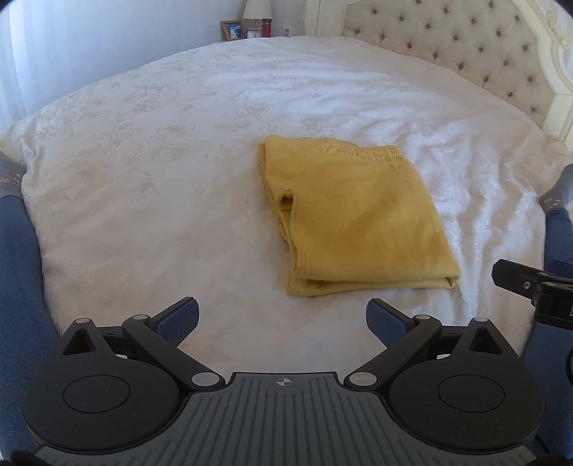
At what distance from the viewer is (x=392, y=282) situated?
0.795 ft

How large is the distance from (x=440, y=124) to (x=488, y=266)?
42.1 cm

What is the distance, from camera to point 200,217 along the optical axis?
0.271 metres

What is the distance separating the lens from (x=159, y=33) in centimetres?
102.6

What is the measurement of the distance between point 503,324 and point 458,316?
72mm

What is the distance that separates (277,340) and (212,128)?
0.331m

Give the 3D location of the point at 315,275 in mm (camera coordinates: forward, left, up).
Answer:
(227, -28, -31)

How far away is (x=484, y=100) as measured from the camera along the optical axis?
0.724m

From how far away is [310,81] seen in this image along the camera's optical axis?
564mm

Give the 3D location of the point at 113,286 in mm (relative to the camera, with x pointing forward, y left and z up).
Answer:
(207, 156, -43)

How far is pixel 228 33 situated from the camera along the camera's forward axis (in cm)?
132.8

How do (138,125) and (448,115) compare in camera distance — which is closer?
(138,125)

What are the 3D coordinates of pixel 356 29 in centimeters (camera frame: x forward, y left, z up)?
(110.7, -40.9, 117.9)

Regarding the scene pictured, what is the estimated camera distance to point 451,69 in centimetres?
96.4

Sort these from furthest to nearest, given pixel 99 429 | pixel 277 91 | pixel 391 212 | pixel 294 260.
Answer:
pixel 277 91, pixel 391 212, pixel 294 260, pixel 99 429

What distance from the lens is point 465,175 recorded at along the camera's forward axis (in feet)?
1.269

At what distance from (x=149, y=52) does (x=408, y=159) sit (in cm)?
147.2

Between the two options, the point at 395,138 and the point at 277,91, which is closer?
the point at 395,138

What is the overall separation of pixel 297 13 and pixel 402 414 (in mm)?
1932

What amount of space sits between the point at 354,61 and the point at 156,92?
0.690 metres

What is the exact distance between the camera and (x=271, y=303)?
22.8cm

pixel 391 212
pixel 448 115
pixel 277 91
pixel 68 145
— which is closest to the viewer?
pixel 391 212

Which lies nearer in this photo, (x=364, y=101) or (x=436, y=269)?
(x=436, y=269)
